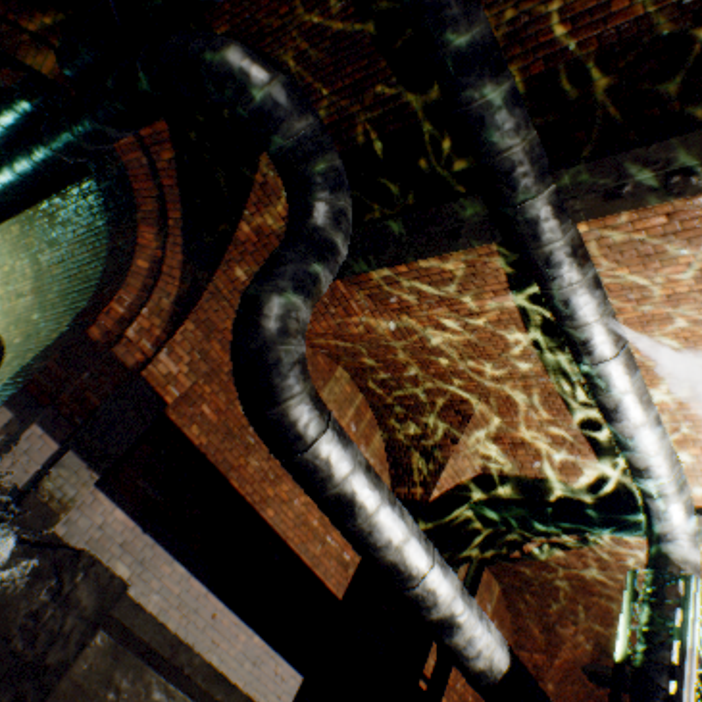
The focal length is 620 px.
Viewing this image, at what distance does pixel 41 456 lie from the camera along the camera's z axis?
20.7 feet

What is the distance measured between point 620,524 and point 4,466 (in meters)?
7.30

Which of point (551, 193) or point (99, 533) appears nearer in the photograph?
point (551, 193)

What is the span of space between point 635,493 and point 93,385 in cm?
673

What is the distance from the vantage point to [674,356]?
6586 millimetres

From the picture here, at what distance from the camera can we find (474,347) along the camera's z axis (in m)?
7.94

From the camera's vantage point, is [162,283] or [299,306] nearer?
[299,306]

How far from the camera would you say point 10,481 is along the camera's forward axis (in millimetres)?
6115

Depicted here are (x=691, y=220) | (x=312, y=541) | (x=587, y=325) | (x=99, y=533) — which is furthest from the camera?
(x=312, y=541)

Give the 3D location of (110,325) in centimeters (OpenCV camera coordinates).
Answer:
(-257, -32, 701)

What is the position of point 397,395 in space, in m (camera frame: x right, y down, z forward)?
(0.74, 0.62, 9.47)

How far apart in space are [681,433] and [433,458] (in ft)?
11.9

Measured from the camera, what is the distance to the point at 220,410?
793cm

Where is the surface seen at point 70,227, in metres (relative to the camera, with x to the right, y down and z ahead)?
(-4.24, -1.95, 9.79)

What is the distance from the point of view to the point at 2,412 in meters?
6.25

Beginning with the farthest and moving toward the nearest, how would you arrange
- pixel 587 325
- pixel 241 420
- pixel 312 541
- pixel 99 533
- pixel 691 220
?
pixel 312 541 > pixel 241 420 > pixel 99 533 > pixel 587 325 > pixel 691 220

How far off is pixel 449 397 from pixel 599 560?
396 centimetres

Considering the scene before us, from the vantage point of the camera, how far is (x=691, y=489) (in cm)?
754

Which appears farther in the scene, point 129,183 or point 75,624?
point 129,183

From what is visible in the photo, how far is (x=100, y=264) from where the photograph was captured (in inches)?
368

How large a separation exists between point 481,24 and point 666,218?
7.84 ft

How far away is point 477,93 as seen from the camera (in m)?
4.80

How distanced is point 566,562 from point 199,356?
23.4ft
